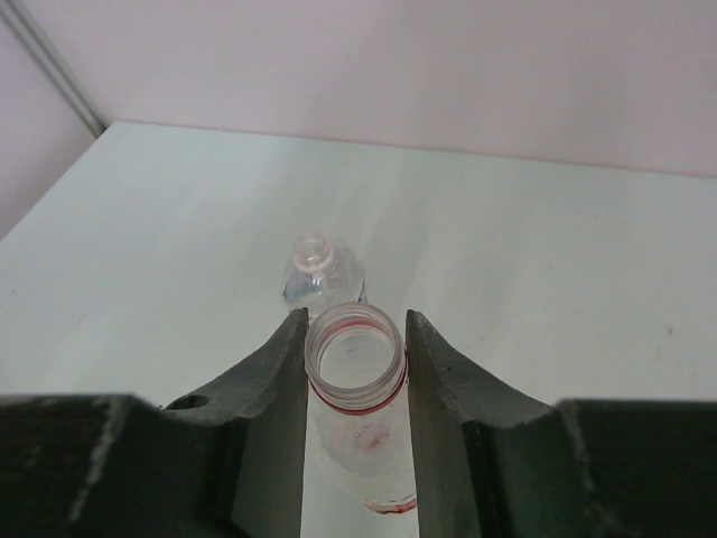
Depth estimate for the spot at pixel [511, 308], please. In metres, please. 0.489 metres
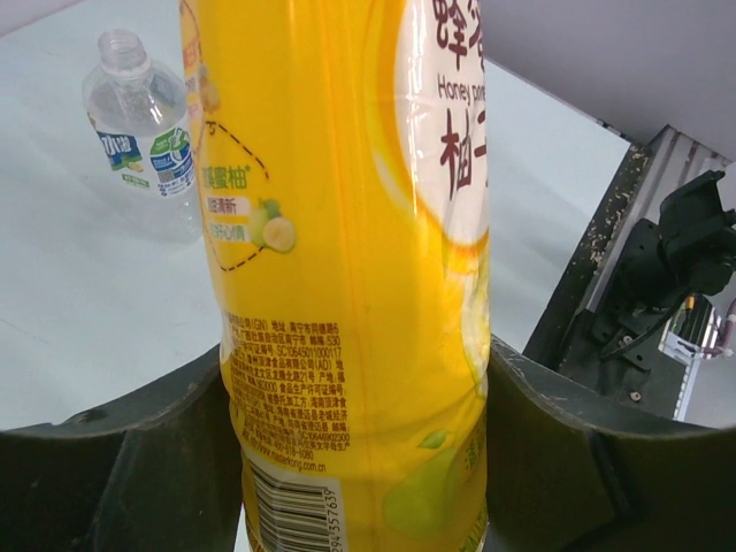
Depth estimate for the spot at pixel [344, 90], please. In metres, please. 0.066 metres
